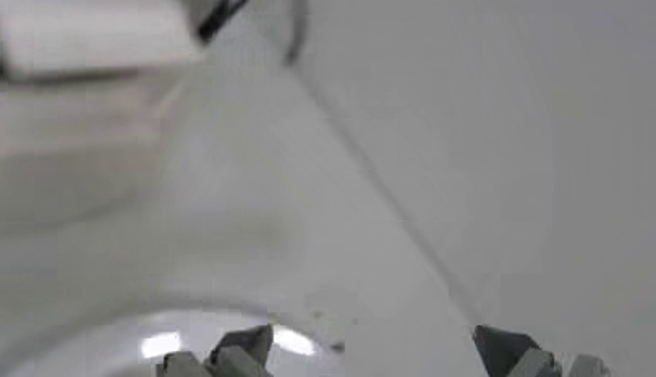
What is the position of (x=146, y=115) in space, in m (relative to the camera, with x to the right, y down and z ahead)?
(-0.116, -0.046, 0.348)

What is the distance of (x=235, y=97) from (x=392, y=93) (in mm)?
171

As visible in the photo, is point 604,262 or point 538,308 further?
point 538,308

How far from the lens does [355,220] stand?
445 millimetres

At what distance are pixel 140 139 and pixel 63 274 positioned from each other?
10.6 centimetres

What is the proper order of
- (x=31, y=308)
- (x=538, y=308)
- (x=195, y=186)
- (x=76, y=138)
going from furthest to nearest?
(x=538, y=308) > (x=195, y=186) > (x=76, y=138) > (x=31, y=308)

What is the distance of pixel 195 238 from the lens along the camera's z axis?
38.0 cm

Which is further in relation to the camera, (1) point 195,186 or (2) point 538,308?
(2) point 538,308

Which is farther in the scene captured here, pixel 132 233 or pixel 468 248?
pixel 468 248

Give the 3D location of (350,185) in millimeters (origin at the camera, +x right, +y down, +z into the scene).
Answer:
(20, -2, 462)

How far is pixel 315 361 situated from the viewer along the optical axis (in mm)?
353

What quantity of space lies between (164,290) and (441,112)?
0.33 m

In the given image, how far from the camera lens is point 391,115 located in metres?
0.53

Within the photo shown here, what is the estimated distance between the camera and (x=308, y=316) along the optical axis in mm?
374

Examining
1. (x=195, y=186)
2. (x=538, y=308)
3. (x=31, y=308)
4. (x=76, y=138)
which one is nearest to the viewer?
(x=31, y=308)

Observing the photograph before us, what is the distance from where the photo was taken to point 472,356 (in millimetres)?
422

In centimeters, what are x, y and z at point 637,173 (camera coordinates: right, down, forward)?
(23.1, -1.1, 38.6)

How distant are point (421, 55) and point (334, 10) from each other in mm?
109

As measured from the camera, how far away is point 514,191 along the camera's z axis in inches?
19.06

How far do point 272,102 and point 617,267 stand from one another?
1.044ft

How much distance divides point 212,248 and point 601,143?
12.08 inches

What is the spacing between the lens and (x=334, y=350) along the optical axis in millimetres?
363

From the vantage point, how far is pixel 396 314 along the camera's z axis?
412 millimetres
